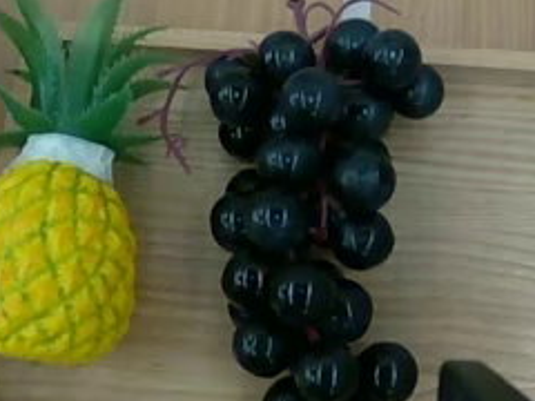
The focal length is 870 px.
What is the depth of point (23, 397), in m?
0.306
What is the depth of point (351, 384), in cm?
26.9
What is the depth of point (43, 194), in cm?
27.3
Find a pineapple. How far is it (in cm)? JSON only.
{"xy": [45, 284], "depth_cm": 26.2}
